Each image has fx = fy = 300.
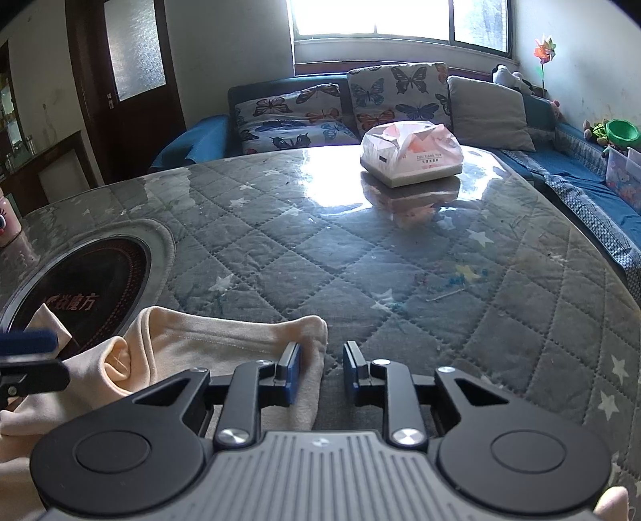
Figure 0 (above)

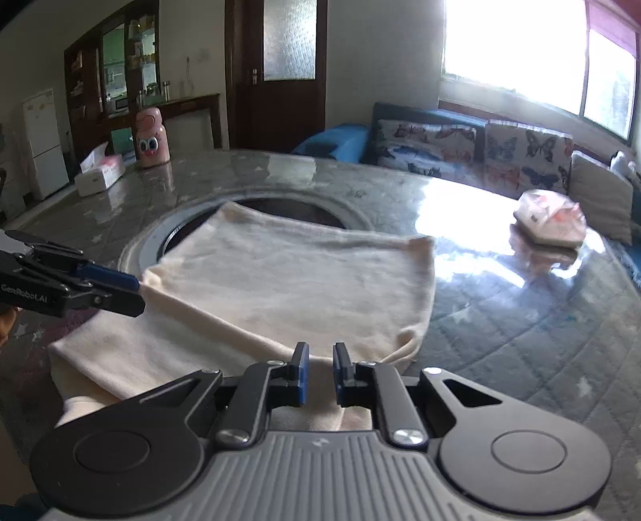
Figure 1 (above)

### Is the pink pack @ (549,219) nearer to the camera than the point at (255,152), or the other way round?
the pink pack @ (549,219)

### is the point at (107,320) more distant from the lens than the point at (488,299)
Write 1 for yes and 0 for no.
0

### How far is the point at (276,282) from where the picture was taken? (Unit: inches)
11.0 in

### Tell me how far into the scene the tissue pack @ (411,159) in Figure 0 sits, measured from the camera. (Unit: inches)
12.6 in

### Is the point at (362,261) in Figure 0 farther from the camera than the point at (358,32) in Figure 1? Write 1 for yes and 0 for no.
0

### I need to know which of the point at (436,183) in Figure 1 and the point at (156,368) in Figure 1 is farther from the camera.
the point at (436,183) in Figure 1

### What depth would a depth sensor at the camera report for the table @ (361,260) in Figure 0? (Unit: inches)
9.5 in

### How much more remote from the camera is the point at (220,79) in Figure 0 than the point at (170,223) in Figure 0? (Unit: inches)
46.5 in

